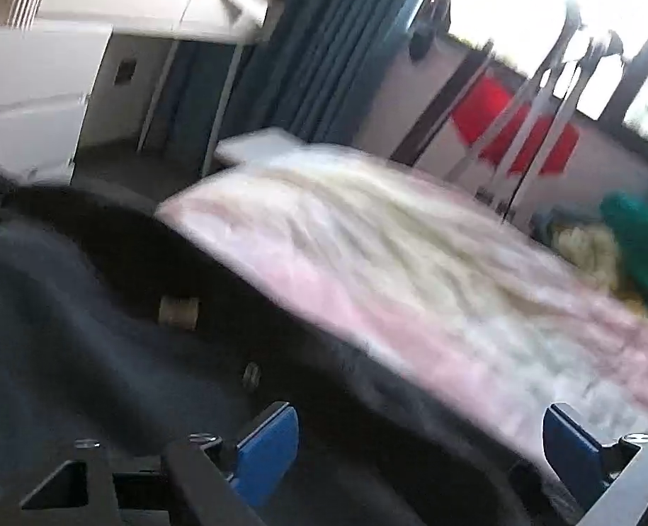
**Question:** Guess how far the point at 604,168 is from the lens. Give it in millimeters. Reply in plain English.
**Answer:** Measured from the camera, the point at 604,168 is 1716 mm away.

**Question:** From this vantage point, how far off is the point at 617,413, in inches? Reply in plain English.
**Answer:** The point at 617,413 is at a depth of 20.2 in.

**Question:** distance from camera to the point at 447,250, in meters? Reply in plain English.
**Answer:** The distance between the lens and the point at 447,250 is 0.640 m.

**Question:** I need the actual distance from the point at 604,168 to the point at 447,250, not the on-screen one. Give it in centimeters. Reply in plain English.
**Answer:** Going straight from the point at 604,168 to the point at 447,250 covers 141.7 cm.

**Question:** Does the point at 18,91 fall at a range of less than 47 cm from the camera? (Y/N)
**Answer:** N

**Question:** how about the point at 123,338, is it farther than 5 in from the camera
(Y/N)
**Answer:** Y

